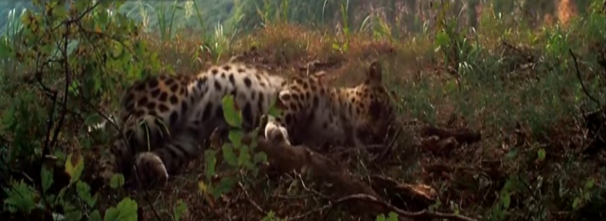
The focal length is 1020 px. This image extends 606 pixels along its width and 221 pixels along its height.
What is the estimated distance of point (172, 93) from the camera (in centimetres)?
384

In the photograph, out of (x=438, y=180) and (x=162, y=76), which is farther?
(x=162, y=76)

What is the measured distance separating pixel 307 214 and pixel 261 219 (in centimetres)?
12

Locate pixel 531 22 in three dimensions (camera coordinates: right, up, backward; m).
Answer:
(1.24, 0.48, -5.50)

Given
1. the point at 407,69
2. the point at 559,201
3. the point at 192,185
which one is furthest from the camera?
the point at 407,69

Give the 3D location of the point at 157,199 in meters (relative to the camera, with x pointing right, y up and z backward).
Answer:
(-0.44, -0.27, -3.08)

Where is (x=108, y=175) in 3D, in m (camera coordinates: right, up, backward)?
(-0.63, -0.21, -3.29)

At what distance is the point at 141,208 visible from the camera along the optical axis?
110 inches

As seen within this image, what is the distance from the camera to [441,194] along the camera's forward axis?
308 cm

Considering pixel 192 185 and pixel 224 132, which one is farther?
pixel 224 132

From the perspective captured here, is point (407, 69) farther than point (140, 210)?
Yes

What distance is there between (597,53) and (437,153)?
2.15 ft

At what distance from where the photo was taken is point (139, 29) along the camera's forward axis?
3.10 meters

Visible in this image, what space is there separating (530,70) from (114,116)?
6.10ft

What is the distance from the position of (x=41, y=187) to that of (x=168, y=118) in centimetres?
126

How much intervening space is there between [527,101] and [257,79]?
1084 mm

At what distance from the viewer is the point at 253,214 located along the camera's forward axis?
2.79 metres

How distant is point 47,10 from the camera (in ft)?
9.43

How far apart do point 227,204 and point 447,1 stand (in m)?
2.19

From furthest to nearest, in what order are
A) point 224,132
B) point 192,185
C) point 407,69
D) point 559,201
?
point 407,69 > point 224,132 > point 192,185 > point 559,201

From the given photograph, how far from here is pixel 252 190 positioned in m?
2.82

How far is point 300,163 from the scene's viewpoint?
306 cm

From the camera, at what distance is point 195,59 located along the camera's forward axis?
4.87 metres
